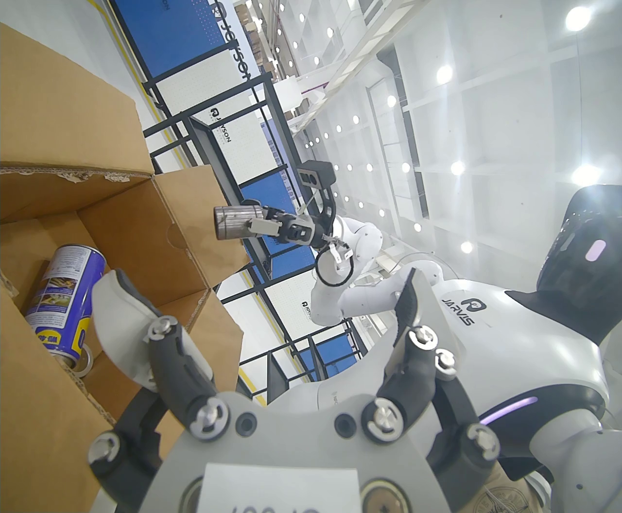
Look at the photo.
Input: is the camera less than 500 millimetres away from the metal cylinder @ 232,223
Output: yes
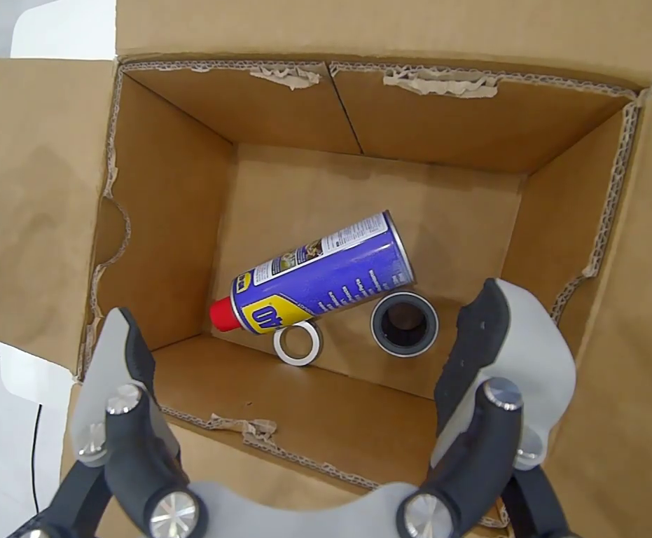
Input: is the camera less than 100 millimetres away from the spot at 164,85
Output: no
